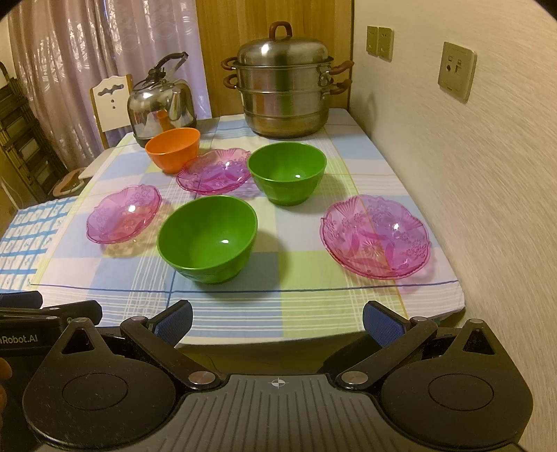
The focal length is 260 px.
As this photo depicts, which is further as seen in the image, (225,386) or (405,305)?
(405,305)

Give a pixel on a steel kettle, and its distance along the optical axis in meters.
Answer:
[161, 104], 0.639 meters

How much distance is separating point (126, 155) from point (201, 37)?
1.522 ft

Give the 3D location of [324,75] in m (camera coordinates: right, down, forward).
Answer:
(0.122, -0.416, 0.560)

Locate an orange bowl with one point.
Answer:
[172, 148]

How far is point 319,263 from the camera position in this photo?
1.295 ft

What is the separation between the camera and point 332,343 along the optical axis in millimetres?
321

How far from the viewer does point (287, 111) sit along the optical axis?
61.4 centimetres

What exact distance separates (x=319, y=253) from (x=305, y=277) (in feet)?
0.169

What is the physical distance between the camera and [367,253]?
0.400m

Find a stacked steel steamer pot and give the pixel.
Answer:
(286, 90)

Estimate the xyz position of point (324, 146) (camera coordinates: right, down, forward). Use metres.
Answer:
(0.129, -0.245, 0.651)

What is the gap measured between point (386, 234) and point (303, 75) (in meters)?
0.430

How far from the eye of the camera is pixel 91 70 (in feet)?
3.903

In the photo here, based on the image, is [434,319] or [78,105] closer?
[434,319]

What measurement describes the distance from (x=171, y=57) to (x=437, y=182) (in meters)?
0.832

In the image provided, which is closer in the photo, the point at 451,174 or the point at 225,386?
the point at 225,386

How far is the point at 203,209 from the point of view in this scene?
40.4 centimetres

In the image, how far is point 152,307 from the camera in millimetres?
354

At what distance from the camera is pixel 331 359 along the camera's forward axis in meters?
0.340
